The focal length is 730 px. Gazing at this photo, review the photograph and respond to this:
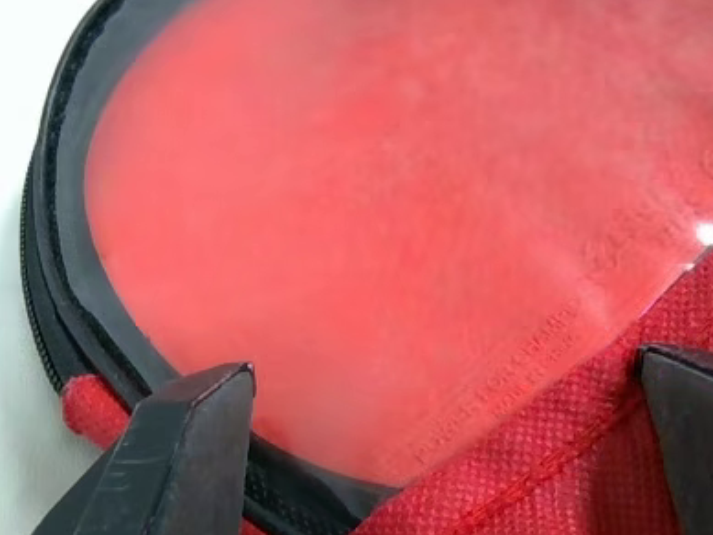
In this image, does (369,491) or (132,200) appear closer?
(369,491)

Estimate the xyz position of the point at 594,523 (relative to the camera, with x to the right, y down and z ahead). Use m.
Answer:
(0.032, 0.035, 0.095)

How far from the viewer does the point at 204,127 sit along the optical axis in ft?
0.50

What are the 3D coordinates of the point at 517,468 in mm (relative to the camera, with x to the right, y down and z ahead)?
(22, 28, 98)

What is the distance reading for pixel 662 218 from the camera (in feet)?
0.40

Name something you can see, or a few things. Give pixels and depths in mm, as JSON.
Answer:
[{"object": "table tennis paddle", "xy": [464, 162], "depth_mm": 138}]

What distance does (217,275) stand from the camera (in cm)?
13.0

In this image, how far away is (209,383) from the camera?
0.09 meters

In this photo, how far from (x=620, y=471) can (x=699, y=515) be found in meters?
0.01

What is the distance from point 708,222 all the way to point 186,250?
9.1cm

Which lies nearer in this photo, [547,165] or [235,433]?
[235,433]

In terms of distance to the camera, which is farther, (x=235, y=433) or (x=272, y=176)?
(x=272, y=176)

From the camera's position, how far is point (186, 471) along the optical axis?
71mm

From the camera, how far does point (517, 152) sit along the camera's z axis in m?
0.14

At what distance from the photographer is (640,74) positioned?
142mm

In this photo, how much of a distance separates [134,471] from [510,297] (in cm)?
7.0

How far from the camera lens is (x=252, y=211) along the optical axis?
13.9 cm

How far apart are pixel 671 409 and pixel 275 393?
5.9 centimetres
